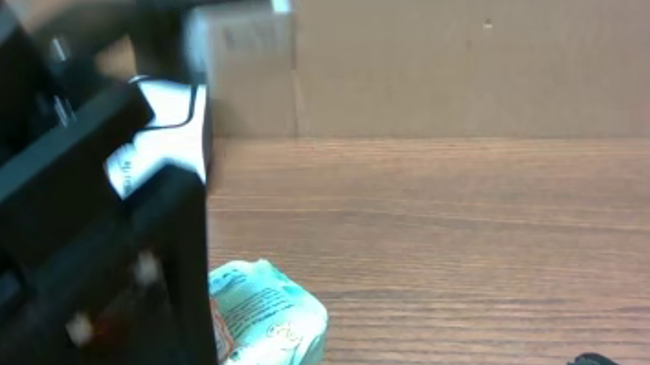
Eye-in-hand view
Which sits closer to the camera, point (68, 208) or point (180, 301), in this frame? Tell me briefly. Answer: Going with point (68, 208).
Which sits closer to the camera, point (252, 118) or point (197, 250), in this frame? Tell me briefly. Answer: Going with point (197, 250).
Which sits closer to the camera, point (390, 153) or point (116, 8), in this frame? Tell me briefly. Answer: Going with point (116, 8).
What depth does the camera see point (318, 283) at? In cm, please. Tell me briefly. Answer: Somewhere near 42.1 cm.
